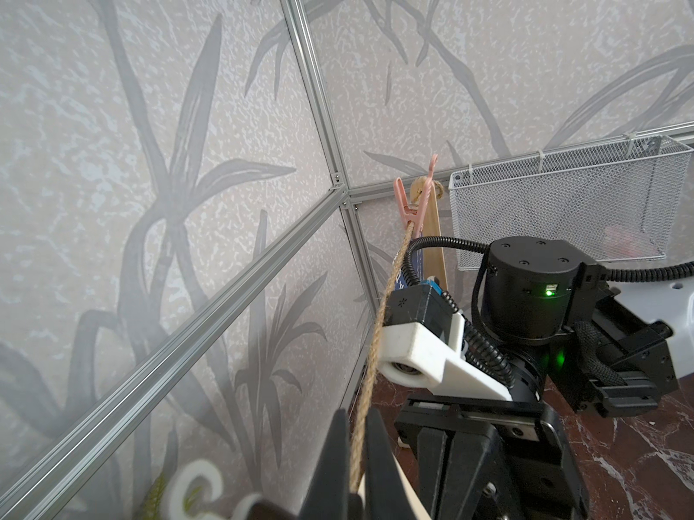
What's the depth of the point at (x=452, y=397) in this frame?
The point at (x=452, y=397) sits about 19.5 cm away.
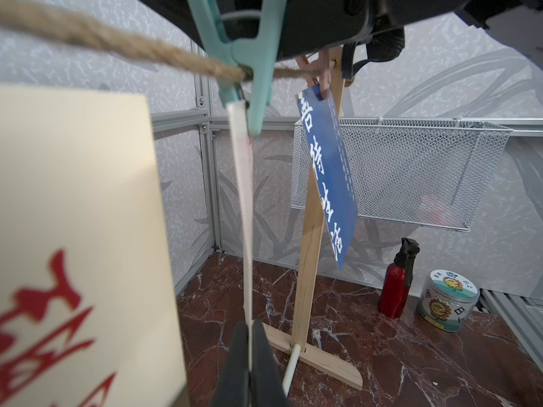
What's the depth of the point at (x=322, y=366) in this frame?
The point at (x=322, y=366) sits about 41.7 cm away.
